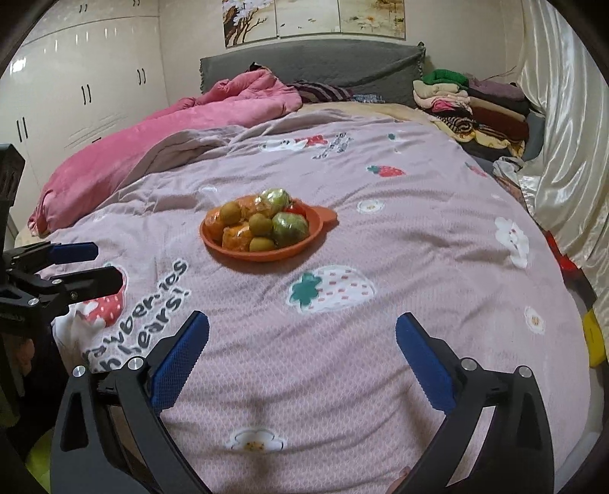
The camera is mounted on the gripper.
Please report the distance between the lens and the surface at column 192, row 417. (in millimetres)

approx. 122 mm

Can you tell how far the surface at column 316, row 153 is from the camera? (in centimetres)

approx. 48.4 cm

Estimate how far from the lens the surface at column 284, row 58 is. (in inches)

approx. 61.8 in

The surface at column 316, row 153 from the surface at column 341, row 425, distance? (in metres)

approx. 0.491 m

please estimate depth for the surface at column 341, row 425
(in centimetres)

approx. 11.9 cm

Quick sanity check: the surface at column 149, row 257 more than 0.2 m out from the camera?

yes

